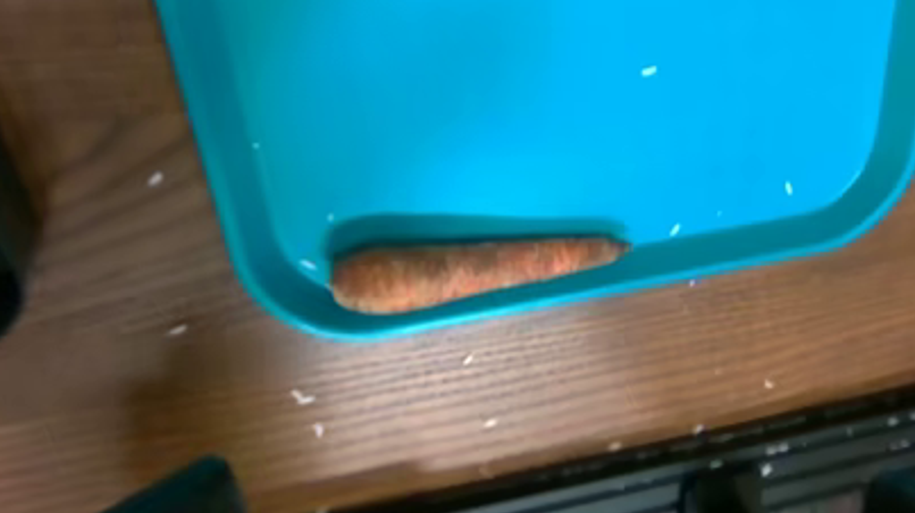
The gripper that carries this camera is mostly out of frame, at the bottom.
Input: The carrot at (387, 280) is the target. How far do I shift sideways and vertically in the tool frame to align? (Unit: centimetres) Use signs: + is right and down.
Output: -6.3, 6.8
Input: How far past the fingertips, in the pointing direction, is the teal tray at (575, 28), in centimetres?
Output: 22.2
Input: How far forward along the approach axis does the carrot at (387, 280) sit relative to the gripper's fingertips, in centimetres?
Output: 17.7
